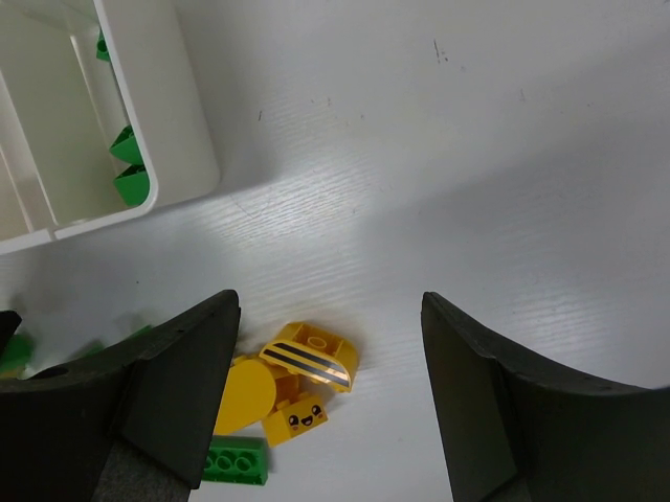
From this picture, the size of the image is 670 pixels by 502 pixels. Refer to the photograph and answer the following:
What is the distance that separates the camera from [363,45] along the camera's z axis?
0.808ft

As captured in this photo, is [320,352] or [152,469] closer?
[152,469]

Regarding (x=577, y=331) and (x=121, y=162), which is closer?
(x=577, y=331)

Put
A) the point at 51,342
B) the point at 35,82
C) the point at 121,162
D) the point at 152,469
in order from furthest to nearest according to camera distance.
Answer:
the point at 51,342 > the point at 121,162 > the point at 35,82 > the point at 152,469

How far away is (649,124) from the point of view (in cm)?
22.7

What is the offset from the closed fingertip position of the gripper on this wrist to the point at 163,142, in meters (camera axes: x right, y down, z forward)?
(-0.084, -0.072, 0.055)

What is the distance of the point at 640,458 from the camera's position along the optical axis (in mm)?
44

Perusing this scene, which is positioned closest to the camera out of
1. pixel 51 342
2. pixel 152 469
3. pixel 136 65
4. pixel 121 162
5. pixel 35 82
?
pixel 152 469

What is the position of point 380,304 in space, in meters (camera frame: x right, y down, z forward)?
(0.024, 0.038, 0.276)

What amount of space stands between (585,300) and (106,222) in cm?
27.3

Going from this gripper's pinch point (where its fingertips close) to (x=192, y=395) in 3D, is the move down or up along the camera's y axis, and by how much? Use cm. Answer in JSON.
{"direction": "down", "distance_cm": 1.9}

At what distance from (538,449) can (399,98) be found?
0.22 m

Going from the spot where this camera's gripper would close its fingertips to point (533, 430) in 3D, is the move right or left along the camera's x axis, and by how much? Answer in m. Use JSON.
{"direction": "right", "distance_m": 0.034}

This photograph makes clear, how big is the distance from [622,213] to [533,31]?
0.383 ft

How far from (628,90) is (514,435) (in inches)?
9.30

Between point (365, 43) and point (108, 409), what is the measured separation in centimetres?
23.9

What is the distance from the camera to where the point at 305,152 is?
0.27 m

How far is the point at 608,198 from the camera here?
238 mm

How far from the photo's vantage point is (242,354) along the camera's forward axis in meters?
0.30

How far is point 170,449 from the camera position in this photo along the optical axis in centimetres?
9.2

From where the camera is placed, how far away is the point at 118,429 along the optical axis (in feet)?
0.23

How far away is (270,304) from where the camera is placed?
0.29 meters

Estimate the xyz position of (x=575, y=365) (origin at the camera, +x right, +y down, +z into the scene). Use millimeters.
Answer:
(147, 75, 260)

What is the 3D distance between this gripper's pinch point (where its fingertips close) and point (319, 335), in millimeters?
141

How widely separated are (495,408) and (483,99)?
8.21 inches

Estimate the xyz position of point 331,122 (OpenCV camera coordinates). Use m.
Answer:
(-0.008, -0.079, 0.259)

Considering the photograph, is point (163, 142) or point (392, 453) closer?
point (163, 142)
